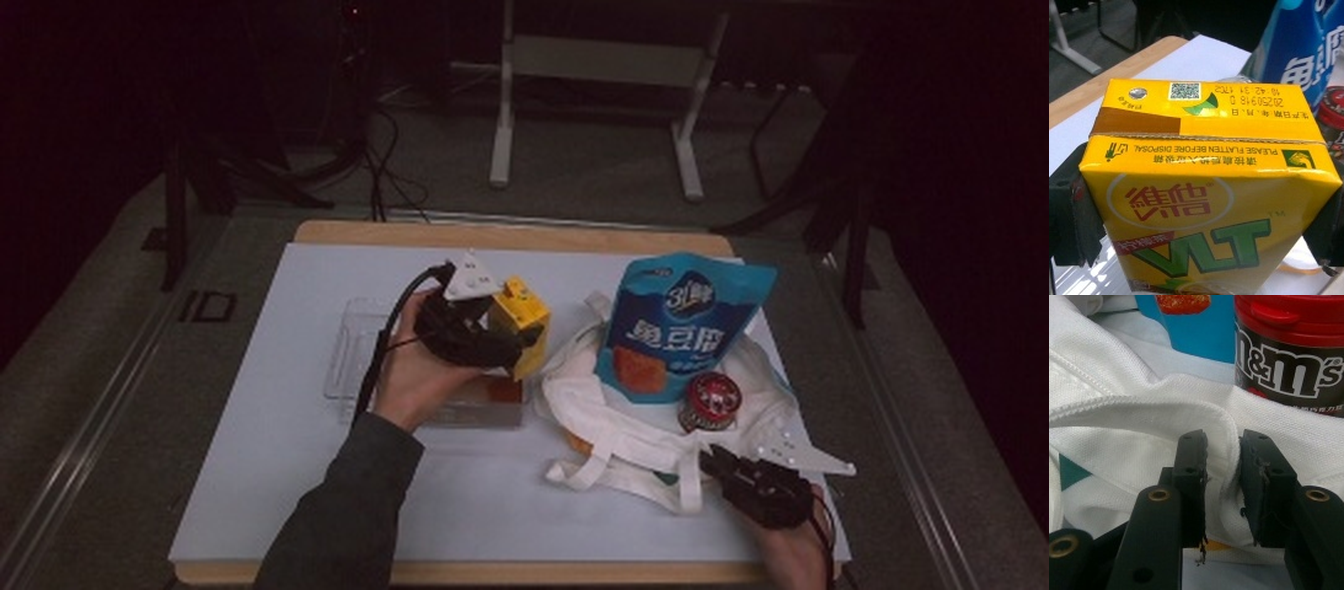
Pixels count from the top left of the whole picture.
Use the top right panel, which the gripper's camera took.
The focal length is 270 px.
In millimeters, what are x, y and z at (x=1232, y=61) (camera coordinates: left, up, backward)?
(-67, 161, -512)

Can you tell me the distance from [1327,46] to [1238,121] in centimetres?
23.9

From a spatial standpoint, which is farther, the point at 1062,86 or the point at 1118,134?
the point at 1062,86

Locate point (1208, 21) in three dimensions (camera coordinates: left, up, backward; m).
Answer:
(-0.059, 0.659, -1.403)

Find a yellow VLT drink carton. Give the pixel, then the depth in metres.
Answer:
(1205, 203), 0.078 metres

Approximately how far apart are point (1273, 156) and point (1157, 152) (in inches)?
1.24

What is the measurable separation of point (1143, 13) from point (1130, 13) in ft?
2.566

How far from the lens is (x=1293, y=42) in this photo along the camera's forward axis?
0.205 m

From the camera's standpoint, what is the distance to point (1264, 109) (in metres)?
0.087

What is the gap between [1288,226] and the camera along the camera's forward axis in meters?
0.086

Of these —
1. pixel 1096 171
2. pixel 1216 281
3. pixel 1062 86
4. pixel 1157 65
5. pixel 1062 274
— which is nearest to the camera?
pixel 1096 171

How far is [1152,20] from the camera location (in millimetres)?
1428

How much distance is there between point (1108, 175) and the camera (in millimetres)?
70

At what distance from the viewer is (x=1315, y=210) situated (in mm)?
81

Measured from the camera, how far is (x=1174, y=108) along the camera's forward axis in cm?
8.4

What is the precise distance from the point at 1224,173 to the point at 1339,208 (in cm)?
3.3

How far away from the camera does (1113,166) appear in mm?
70

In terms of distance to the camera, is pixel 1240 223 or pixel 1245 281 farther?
pixel 1245 281
